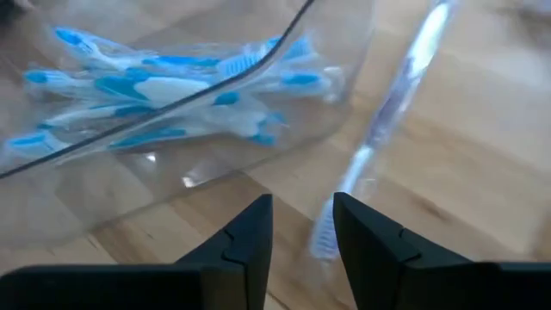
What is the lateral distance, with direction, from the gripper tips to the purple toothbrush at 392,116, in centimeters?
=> Right: 5.4 cm.
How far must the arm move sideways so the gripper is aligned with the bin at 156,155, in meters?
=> Left: 0.091 m.
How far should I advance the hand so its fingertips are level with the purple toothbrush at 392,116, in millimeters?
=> 64 mm.
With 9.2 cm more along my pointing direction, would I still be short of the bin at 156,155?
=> Nope.
